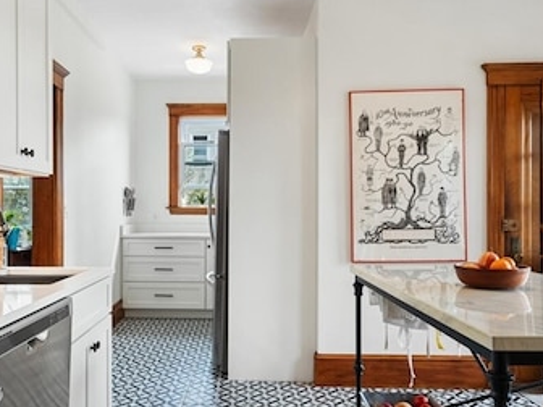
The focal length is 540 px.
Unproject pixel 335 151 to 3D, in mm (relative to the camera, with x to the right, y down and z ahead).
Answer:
(413, -350, 3649)

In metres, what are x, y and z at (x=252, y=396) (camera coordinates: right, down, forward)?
(-0.13, 1.20, 3.42)

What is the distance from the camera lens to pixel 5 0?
2126mm

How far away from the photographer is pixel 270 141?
374 centimetres

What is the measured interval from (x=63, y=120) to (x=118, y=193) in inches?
71.6

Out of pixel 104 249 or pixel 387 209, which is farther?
pixel 104 249

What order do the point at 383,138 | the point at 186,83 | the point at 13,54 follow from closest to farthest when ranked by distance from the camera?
the point at 13,54 < the point at 383,138 < the point at 186,83

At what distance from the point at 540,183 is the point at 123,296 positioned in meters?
3.97

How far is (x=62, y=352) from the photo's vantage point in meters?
1.92

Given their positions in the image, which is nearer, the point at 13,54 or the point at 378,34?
the point at 13,54

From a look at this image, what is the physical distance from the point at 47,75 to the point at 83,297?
118 cm

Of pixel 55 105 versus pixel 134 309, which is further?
pixel 134 309

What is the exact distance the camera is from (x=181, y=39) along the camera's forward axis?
181 inches

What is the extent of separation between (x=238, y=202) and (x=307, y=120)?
2.43 feet

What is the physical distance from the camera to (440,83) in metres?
3.66

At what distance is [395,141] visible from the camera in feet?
11.9

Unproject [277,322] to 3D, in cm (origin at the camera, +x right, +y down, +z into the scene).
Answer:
(3, 81, 375)

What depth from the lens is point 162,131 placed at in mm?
6206

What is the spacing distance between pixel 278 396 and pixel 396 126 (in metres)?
1.88

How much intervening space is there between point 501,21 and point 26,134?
3.04 meters

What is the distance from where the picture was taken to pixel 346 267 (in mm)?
3657

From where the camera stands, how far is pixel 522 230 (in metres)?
3.68

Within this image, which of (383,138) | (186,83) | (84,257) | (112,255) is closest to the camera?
(383,138)
